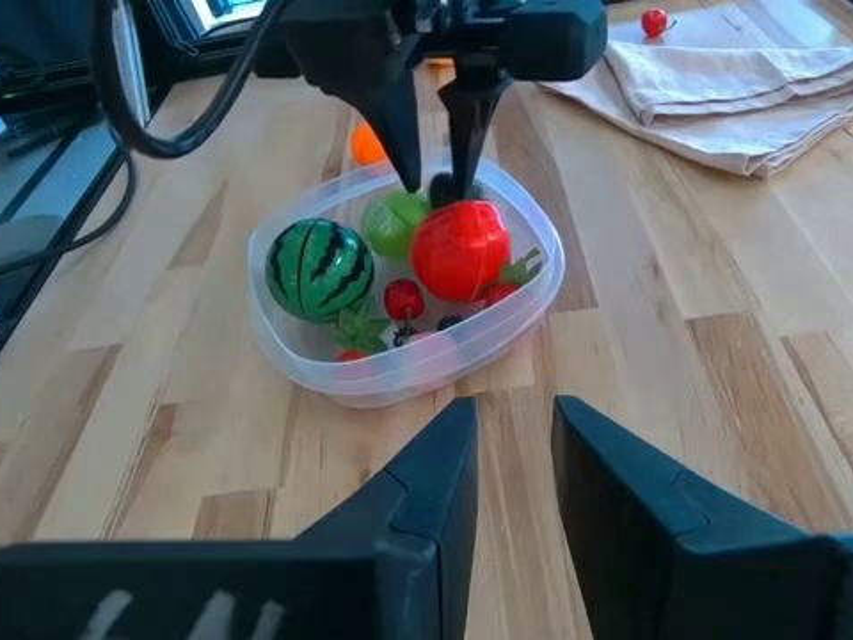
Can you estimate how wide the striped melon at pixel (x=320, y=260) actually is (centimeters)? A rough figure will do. Around 6 centimeters across.
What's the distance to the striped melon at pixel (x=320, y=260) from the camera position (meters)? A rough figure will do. Roughly 0.30 meters from the viewpoint.
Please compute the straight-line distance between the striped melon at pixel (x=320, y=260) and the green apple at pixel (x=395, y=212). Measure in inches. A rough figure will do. Best guess: 2 inches.
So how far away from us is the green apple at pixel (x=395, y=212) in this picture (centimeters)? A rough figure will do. About 34 centimeters.
